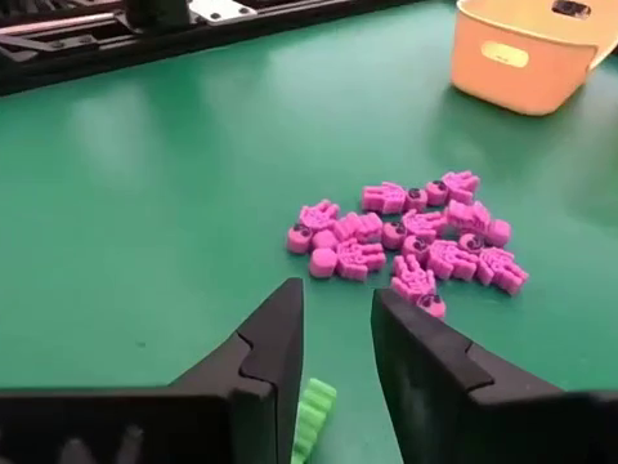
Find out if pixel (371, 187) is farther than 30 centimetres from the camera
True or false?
false
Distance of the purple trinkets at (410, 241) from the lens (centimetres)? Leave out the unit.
20.5
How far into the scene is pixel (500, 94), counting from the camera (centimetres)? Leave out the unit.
31.7
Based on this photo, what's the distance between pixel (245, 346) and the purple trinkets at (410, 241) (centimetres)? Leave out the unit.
14.8
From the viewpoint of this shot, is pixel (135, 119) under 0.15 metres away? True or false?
false
